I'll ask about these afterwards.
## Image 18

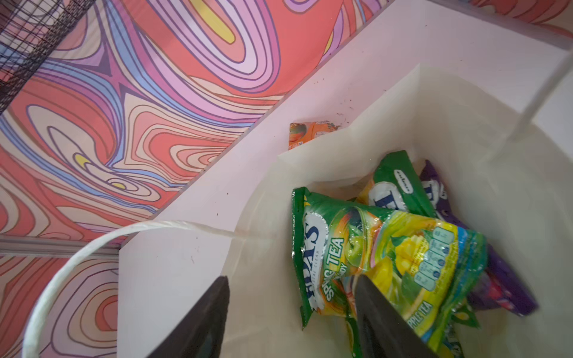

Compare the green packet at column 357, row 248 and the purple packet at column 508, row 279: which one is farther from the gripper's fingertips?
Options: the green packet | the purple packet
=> the purple packet
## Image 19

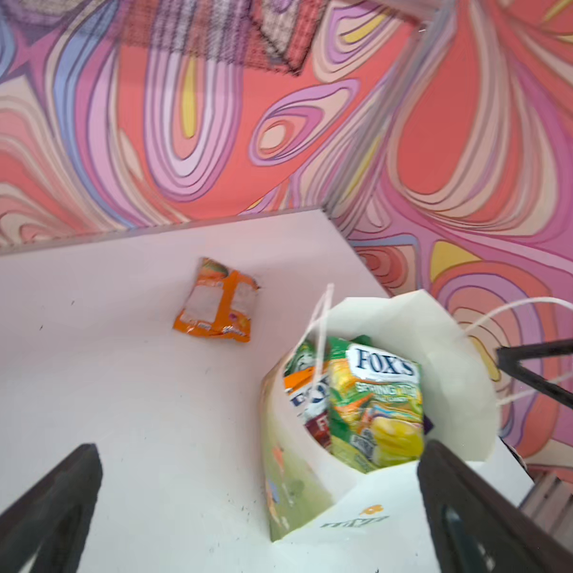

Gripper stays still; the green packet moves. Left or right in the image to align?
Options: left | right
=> left
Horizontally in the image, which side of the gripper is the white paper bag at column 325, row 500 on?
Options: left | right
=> right
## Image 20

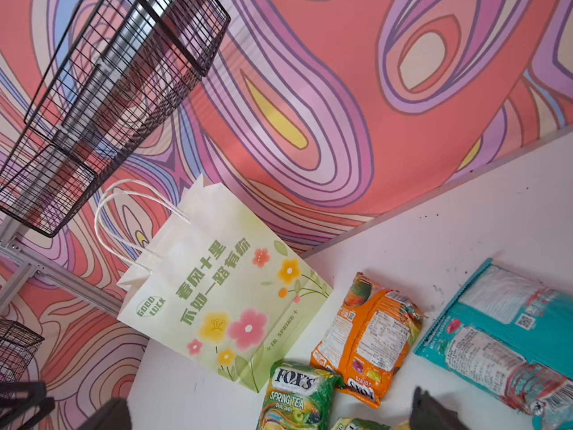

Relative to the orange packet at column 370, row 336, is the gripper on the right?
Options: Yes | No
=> No
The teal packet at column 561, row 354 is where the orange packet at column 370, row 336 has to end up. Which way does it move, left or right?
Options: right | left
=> right
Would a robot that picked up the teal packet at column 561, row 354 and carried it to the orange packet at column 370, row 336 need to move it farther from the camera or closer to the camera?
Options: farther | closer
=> farther
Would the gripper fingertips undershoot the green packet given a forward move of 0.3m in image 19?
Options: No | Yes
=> No
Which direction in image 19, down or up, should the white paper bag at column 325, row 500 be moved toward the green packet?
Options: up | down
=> up
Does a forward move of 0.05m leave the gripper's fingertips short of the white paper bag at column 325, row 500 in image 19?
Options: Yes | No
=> Yes
